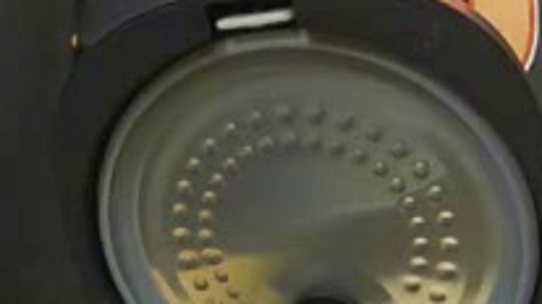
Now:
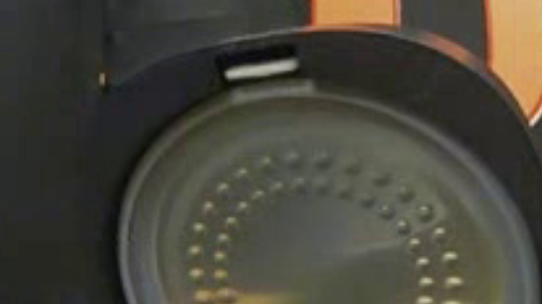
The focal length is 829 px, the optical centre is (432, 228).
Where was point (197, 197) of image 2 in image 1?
[182, 153]
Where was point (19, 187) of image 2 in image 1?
out of view
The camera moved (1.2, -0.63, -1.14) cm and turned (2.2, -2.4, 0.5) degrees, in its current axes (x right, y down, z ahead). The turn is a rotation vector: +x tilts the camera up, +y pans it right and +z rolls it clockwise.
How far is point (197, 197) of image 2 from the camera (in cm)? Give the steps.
Same point in image 1: (182, 153)
Lens distortion: too large to triangulate
Depth by eye ~ 35.8 cm
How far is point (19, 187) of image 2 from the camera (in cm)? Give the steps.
Same point in image 1: out of view, so can't triangulate
Depth by eye ~ 91.3 cm
